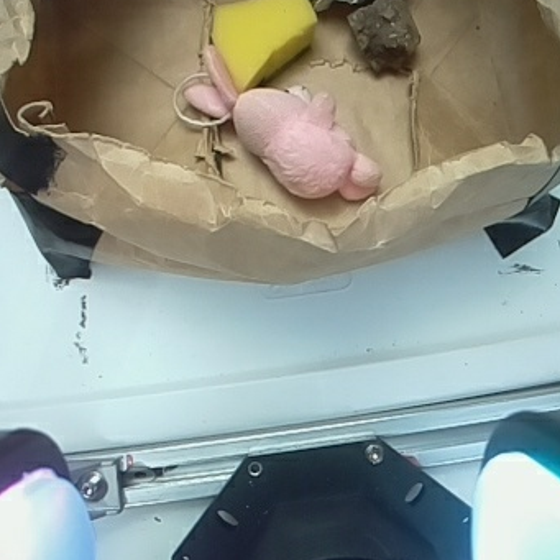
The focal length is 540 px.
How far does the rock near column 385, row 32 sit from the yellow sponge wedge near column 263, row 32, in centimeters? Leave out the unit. 6.1
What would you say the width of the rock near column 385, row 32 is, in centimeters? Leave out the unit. 3.0
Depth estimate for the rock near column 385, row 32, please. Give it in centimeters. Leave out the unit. 26.7
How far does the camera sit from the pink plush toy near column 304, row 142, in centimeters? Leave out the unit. 24.9
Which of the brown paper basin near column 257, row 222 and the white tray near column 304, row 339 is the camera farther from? white tray
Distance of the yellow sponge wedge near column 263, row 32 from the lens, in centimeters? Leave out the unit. 26.8
